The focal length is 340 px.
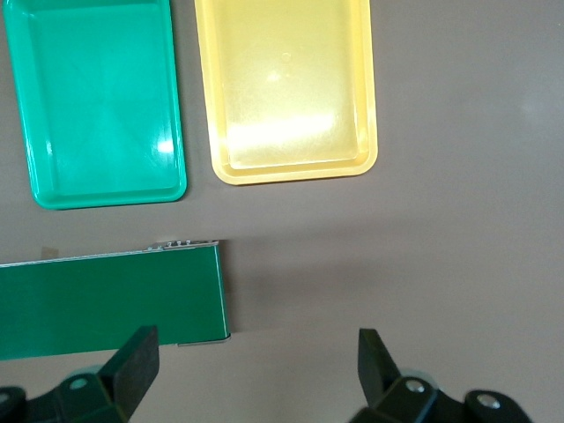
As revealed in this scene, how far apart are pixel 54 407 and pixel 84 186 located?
55.7cm

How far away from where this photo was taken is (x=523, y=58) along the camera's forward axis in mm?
553

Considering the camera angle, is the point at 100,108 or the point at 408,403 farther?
the point at 100,108

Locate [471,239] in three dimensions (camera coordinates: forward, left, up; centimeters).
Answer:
(58.6, -32.3, -4.6)

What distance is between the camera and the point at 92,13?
543mm

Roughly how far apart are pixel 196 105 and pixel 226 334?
0.373 m

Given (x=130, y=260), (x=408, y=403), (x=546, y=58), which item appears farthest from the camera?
(x=546, y=58)

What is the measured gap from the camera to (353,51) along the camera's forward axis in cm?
54.6

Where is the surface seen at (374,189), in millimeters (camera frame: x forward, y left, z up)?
(575, -151, 40)

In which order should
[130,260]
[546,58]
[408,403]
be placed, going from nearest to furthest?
[408,403]
[130,260]
[546,58]

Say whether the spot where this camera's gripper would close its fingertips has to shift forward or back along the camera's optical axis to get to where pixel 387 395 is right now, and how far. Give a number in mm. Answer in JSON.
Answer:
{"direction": "back", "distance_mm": 61}

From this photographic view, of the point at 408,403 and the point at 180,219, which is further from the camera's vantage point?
the point at 180,219

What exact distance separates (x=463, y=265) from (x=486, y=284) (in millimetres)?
55

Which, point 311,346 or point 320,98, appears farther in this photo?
point 311,346

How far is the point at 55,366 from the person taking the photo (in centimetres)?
60.9

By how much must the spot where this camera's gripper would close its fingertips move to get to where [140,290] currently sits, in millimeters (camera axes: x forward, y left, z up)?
(359, 210, -59)

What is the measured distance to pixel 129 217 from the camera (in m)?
0.579

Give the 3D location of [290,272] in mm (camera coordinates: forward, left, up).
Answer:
(591, -10, -103)

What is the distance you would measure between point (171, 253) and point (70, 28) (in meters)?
0.400

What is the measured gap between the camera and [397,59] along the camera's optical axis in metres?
0.552

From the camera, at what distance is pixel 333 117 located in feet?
1.842

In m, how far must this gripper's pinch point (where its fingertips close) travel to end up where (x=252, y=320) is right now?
0.458

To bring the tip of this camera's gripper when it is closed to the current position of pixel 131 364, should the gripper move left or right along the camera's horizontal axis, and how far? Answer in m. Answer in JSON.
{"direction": "left", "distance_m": 0.045}

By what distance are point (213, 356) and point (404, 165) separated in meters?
0.472

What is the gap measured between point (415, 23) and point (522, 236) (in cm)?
40.3

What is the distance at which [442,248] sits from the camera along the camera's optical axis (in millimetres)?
588

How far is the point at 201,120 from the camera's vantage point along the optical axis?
1.842 ft
